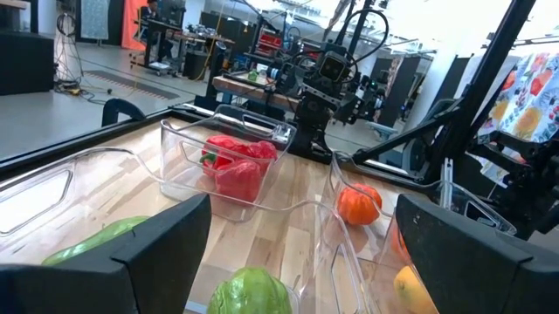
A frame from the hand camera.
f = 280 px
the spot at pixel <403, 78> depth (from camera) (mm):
4445
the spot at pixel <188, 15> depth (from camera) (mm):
4804
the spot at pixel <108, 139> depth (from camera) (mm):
530
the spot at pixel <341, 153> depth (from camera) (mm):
794
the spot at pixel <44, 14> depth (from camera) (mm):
3314
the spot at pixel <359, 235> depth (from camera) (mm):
463
